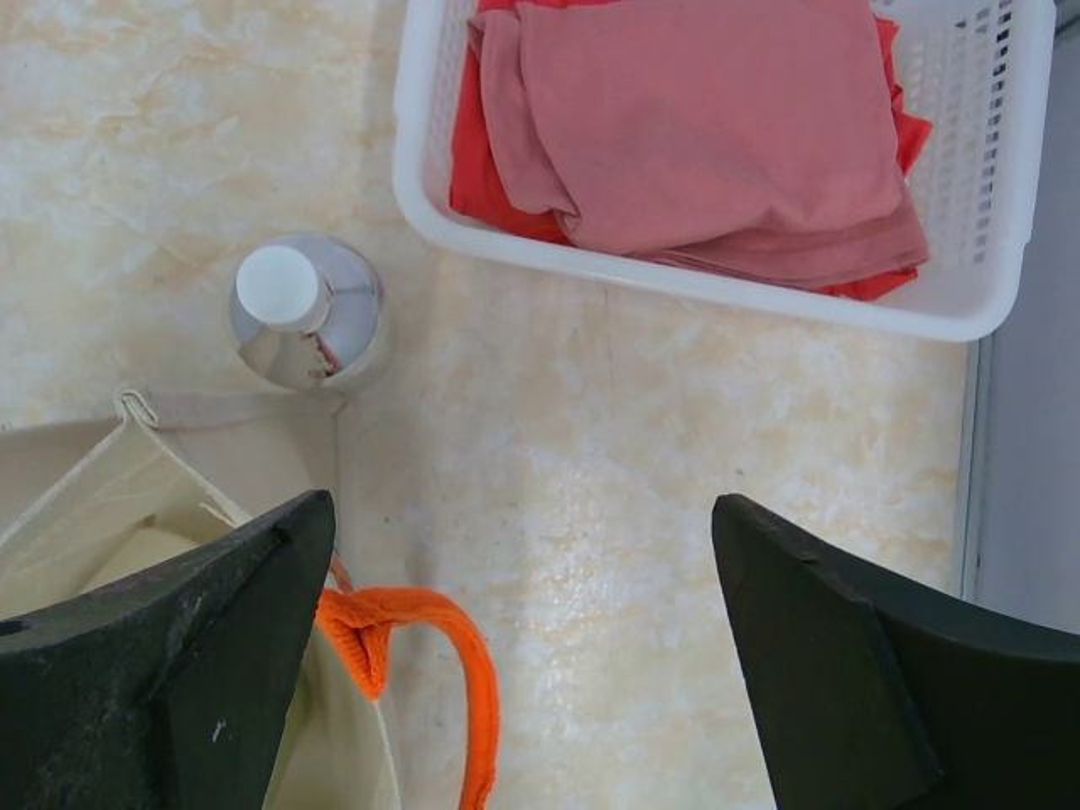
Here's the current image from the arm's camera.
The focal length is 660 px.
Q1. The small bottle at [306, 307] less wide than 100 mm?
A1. yes

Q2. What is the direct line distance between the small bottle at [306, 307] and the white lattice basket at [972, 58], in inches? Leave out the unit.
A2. 16.7

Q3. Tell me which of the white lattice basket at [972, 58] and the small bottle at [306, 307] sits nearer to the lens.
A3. small bottle

